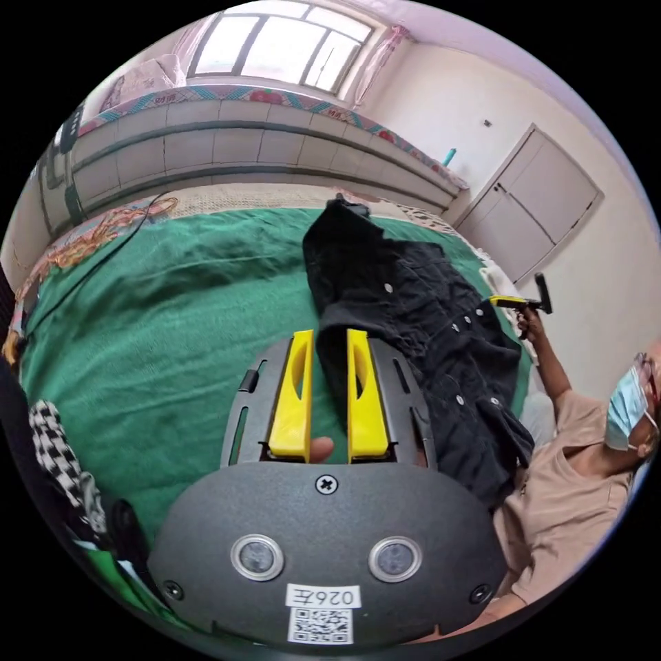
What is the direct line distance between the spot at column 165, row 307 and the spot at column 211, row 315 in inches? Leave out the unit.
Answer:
4
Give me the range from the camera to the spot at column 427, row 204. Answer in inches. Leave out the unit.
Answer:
78
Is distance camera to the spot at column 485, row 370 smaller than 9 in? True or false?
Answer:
False
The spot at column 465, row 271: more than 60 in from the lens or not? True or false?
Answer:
False
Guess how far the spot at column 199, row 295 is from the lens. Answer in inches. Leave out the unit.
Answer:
11
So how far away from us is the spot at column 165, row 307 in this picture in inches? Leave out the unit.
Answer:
10
